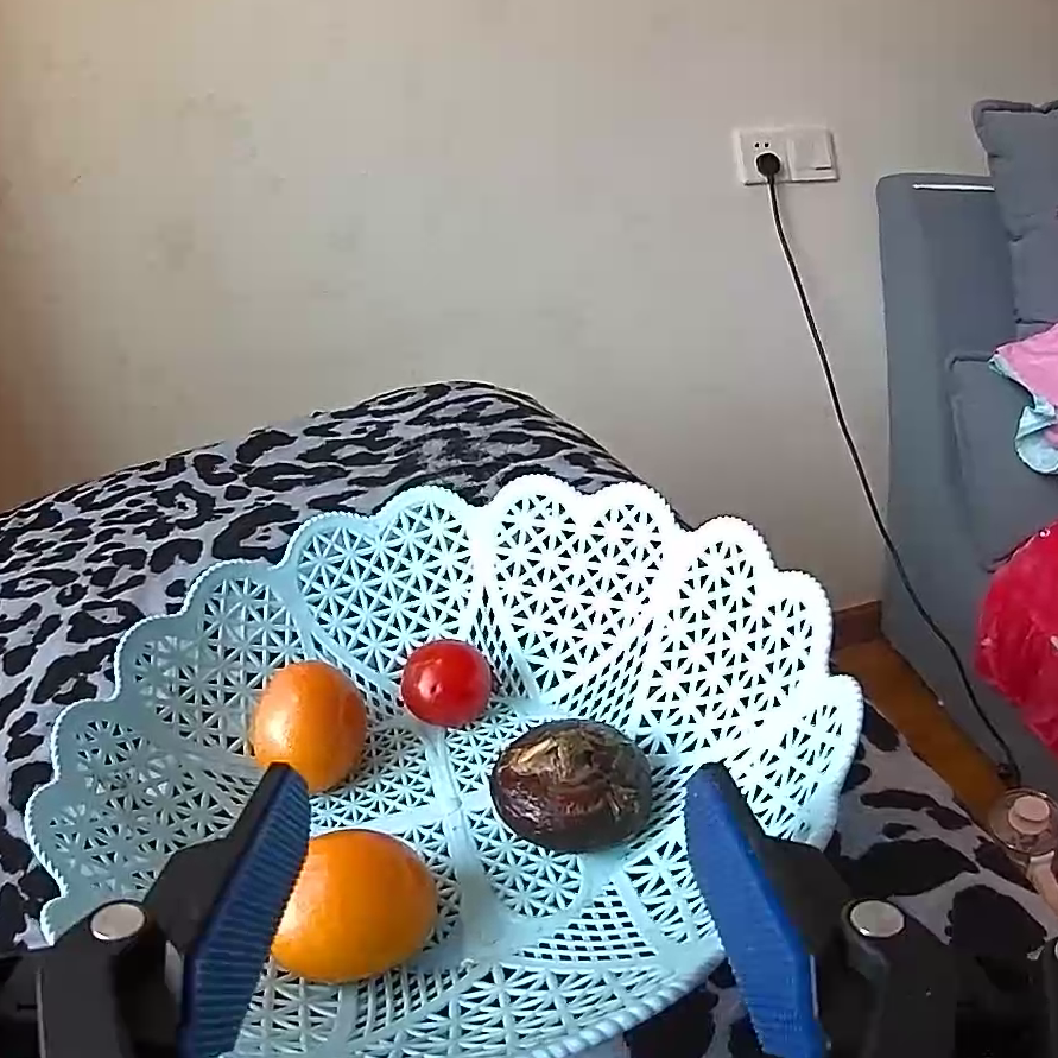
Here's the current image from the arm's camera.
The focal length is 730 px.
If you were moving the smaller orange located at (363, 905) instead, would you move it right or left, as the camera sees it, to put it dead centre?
Right
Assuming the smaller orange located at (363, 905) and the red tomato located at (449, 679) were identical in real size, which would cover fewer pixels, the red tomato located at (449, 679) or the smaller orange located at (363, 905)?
The red tomato
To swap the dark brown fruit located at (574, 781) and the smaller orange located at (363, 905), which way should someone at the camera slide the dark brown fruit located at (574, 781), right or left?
Left
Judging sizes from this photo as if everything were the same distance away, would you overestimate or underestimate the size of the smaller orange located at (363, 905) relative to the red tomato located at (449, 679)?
Overestimate
